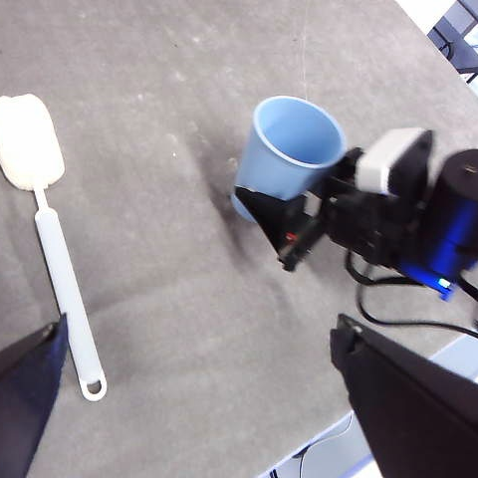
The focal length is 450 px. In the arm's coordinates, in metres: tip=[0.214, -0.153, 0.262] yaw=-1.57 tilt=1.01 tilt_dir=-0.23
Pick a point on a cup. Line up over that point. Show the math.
Cup: pixel (283, 159)
Spot straight below the gripper: (83, 464)
Offset right in the image ≈ 0.111 m
Offset up in the image ≈ 0.211 m
Image right, in the arm's axes = (cos(yaw), sin(yaw)) = (cos(-1.57), sin(-1.57)) = (0.001, -1.000)
Image up, in the arm's axes = (-sin(yaw), cos(yaw)) = (1.000, 0.001)
Move = offset right * image right + offset up * image up = 0.111 * (0.001, -1.000) + 0.211 * (1.000, 0.001) = (0.211, -0.111) m
Goal = tip + move = (0.214, -0.153) + (0.211, -0.111) = (0.425, -0.264) m
Distance to move = sqrt(0.211^2 + (-0.111)^2) = 0.238 m
Lined up before the move (within 0.02 m)? 0.238 >= 0.02, so no
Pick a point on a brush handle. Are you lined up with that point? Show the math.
Brush handle: pixel (64, 290)
Spot straight below the gripper: (83, 464)
Offset right in the image ≈ -0.037 m
Offset up in the image ≈ 0.122 m
Image right, in the arm's axes = (cos(yaw), sin(yaw)) = (cos(-1.57), sin(-1.57)) = (0.001, -1.000)
Image up, in the arm's axes = (-sin(yaw), cos(yaw)) = (1.000, 0.001)
Move = offset right * image right + offset up * image up = -0.037 * (0.001, -1.000) + 0.122 * (1.000, 0.001) = (0.122, 0.037) m
Goal = tip + move = (0.214, -0.153) + (0.122, 0.037) = (0.336, -0.116) m
Distance to move = sqrt(0.122^2 + 0.037^2) = 0.127 m
Lined up (within 0.02 m)? 0.127 >= 0.02, so no
